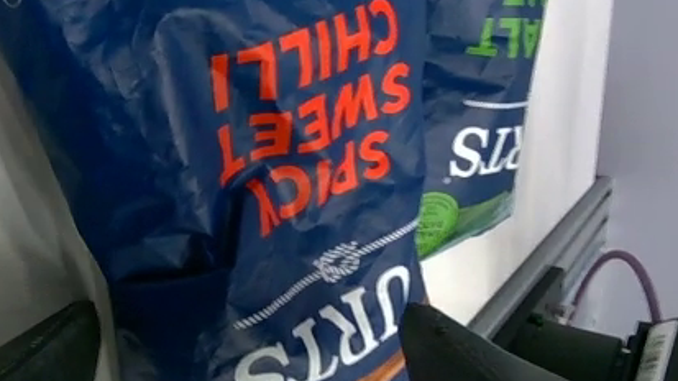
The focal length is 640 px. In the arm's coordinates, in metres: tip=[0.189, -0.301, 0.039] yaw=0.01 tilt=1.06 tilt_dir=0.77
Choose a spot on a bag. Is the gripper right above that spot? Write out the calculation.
Bag: pixel (202, 17)
Where the gripper would land: (253, 323)
Offset right in the picture: about -0.020 m
Offset up in the picture: about 0.066 m
Picture right, in the arm's axes = (cos(yaw), sin(yaw)) = (cos(0.01), sin(0.01)) = (1.000, 0.010)
Picture up, in the arm's axes = (-sin(yaw), cos(yaw)) = (-0.010, 1.000)
Move = offset right * picture right + offset up * picture up = -0.020 * (1.000, 0.010) + 0.066 * (-0.010, 1.000) = (-0.021, 0.066) m
Goal = tip + move = (0.189, -0.301) + (-0.021, 0.066) = (0.168, -0.235) m
Length of the move = sqrt((-0.021)^2 + 0.066^2) = 0.069 m
Lined up (within 0.02 m)? 0.069 >= 0.02, so no
